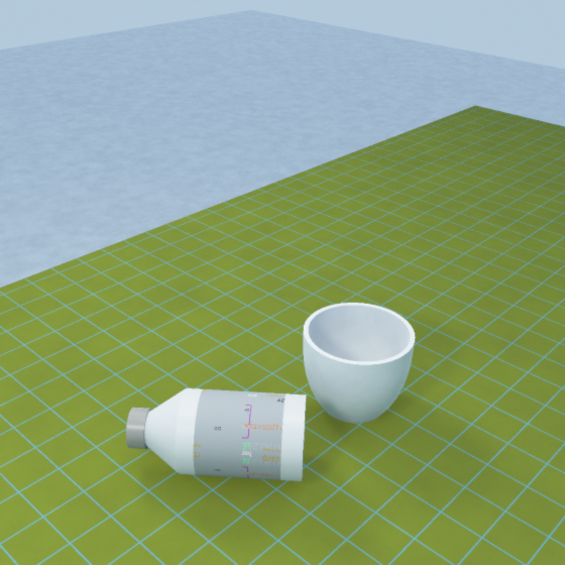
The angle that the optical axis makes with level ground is 30 degrees.
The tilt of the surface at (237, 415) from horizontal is 23 degrees.
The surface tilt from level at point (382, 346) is 80 degrees.
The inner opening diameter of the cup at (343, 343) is 8.2 cm.
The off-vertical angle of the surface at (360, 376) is 2 degrees.
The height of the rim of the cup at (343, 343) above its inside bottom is 6.9 cm.
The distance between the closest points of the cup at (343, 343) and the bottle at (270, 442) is 2.3 cm.
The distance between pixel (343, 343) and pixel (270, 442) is 15.6 cm.
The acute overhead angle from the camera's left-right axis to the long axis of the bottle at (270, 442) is 4 degrees.
